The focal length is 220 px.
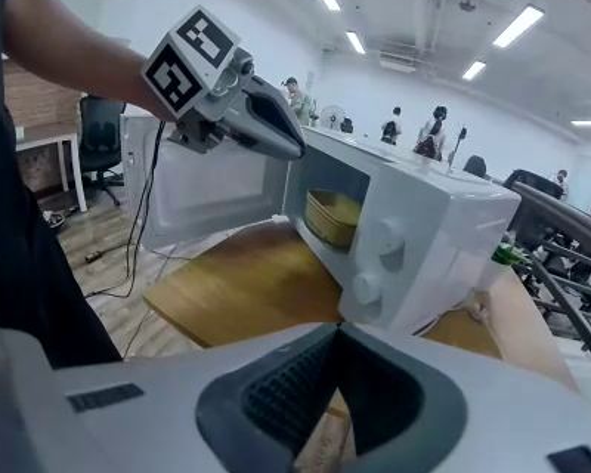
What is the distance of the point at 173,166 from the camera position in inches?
14.93

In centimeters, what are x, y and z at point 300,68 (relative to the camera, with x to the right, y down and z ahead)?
(-3.6, -391.8, 446.4)

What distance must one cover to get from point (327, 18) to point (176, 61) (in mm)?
5589

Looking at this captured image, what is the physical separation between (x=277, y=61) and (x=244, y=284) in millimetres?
5002

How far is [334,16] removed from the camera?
10.943ft

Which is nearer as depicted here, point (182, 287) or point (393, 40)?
point (182, 287)

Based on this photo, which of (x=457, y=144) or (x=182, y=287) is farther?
(x=457, y=144)

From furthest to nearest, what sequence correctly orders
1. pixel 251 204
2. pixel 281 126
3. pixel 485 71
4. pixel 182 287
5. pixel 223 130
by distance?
pixel 485 71
pixel 251 204
pixel 182 287
pixel 281 126
pixel 223 130

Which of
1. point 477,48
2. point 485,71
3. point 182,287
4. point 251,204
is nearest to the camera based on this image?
point 182,287

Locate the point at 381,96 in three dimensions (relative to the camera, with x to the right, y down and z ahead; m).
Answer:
(2.100, -3.597, 4.763)

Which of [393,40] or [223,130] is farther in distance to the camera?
[393,40]

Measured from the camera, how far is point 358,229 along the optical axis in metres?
0.335

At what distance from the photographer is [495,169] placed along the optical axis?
3894 millimetres

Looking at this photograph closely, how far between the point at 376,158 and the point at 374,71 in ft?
20.699

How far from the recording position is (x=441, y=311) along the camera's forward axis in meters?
0.336

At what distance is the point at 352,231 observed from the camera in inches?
16.60

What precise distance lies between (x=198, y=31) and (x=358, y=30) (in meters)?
5.735

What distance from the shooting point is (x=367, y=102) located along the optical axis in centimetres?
497.8

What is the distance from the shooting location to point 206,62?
0.165m

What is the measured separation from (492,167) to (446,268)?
6075 mm

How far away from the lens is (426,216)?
18.6 centimetres

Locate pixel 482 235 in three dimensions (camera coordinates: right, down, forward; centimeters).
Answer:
(26.3, 0.4, 24.8)

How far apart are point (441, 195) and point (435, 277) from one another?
0.377 ft
